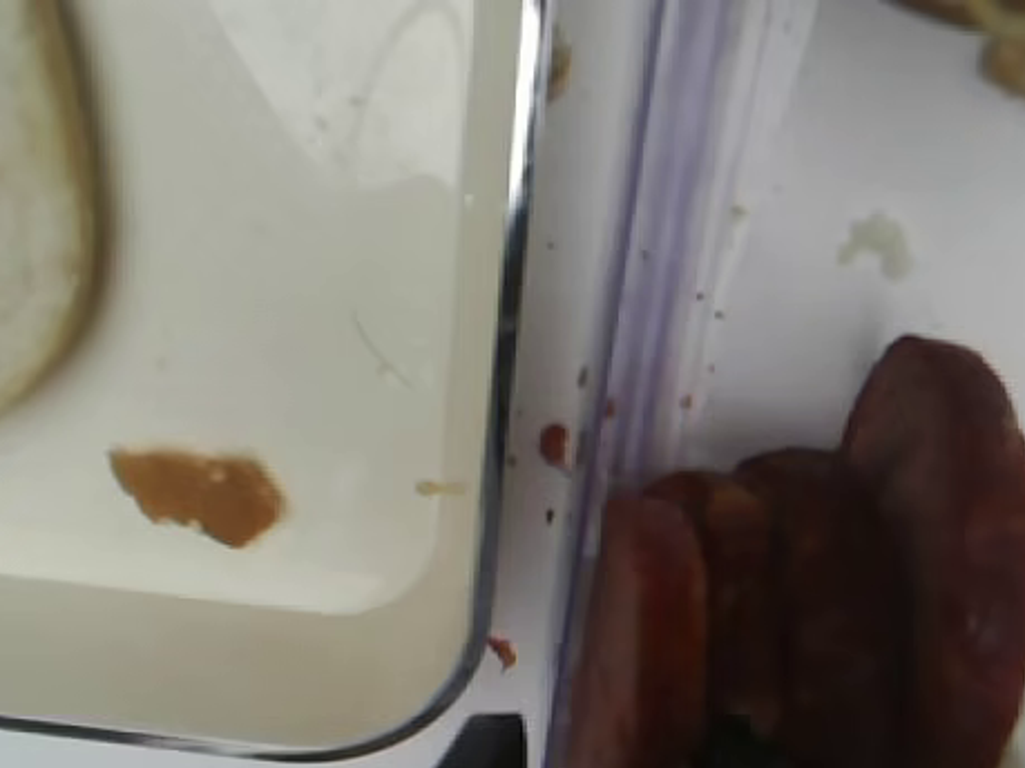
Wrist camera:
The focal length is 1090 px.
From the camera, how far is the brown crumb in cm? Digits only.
17.0
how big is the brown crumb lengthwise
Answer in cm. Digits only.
2.4
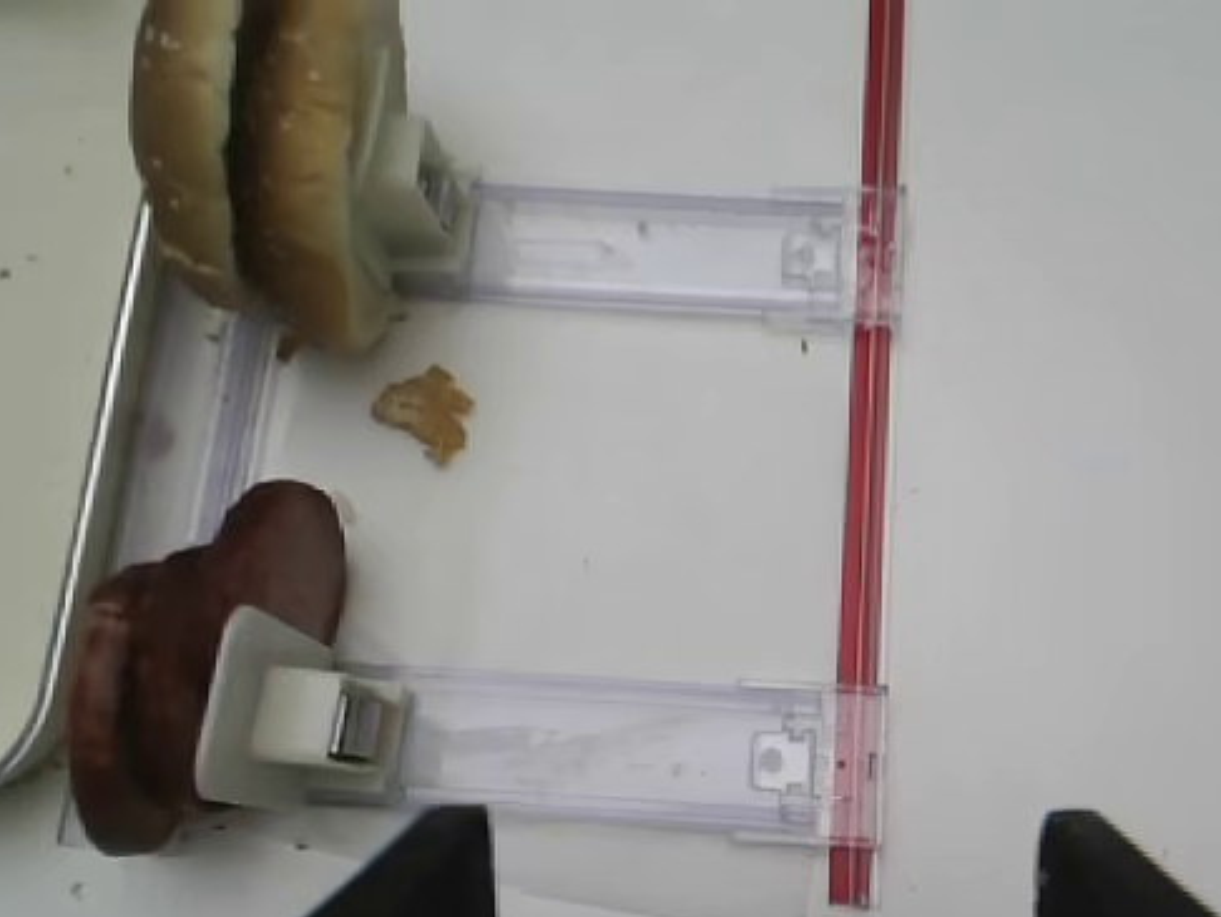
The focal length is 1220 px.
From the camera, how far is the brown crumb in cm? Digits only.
31.8
